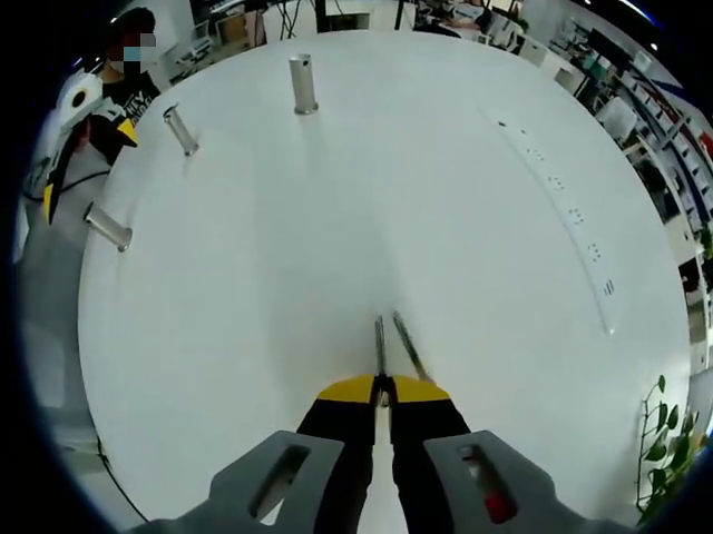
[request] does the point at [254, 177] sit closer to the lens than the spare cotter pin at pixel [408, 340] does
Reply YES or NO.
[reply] NO
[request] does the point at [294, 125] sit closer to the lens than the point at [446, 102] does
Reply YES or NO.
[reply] YES
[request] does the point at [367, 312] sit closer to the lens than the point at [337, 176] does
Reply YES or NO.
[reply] YES
